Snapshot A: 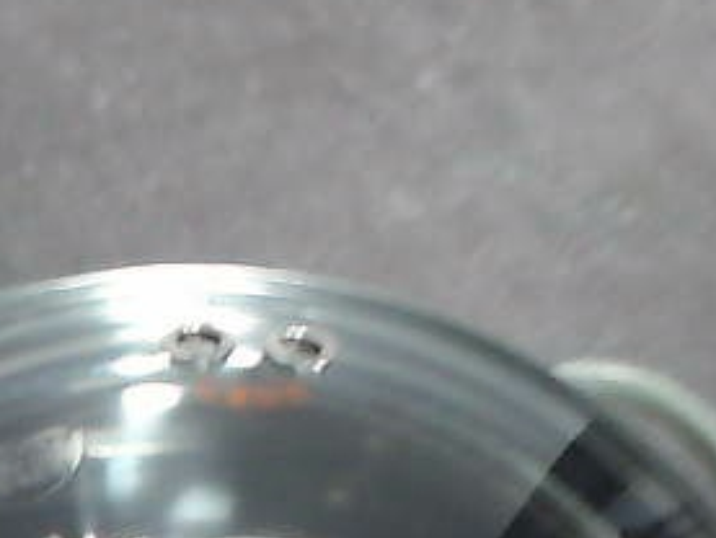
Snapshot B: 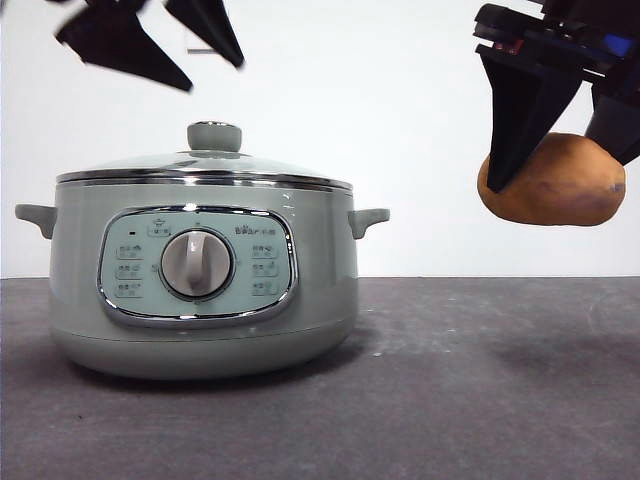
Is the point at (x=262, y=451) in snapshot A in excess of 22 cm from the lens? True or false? True.
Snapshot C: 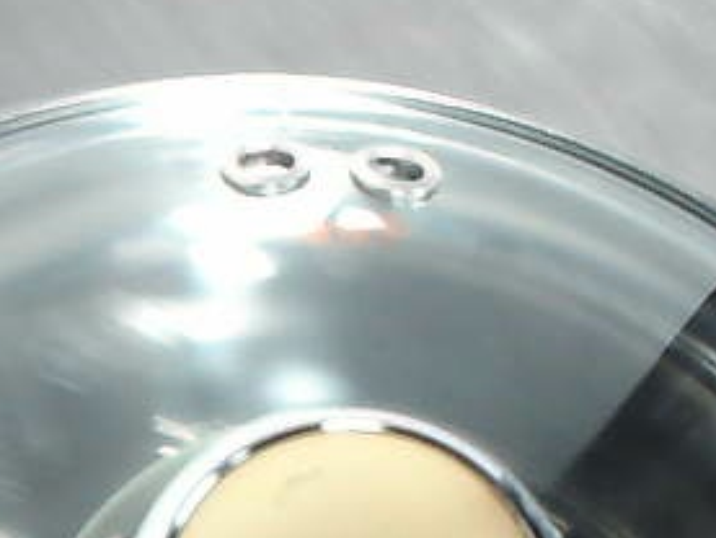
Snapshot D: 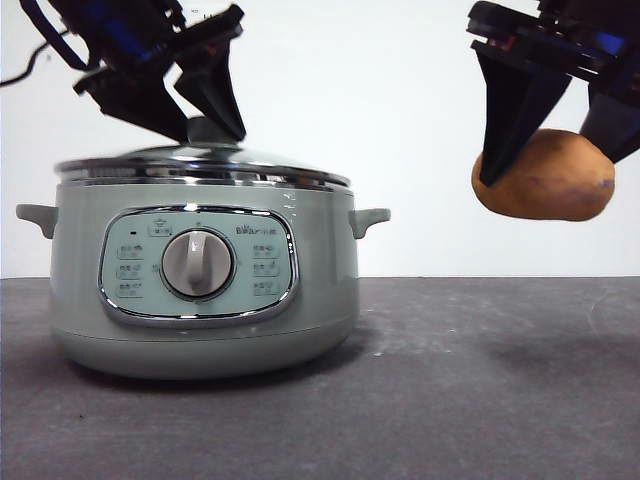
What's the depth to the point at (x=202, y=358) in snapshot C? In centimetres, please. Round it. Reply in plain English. That's 18 cm.
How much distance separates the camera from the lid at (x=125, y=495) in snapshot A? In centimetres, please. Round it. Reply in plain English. Depth: 28 cm.
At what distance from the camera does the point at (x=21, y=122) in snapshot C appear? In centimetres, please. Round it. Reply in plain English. 19 cm from the camera.
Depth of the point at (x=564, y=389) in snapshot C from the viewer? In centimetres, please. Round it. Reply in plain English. Estimated at 19 cm.
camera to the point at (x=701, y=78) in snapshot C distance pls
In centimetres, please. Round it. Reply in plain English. Somewhere near 45 cm.
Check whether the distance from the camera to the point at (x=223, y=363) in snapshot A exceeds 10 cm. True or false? True.
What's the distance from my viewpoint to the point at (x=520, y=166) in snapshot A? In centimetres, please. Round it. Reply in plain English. 54 cm from the camera.
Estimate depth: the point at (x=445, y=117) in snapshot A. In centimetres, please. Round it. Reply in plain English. That's 55 cm.
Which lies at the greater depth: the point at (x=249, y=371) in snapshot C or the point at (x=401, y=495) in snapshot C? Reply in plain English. The point at (x=249, y=371) in snapshot C is the farther one.
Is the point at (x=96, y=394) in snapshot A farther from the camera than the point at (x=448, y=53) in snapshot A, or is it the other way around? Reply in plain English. The point at (x=448, y=53) in snapshot A is further away.
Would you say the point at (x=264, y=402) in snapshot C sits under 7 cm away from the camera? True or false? False.
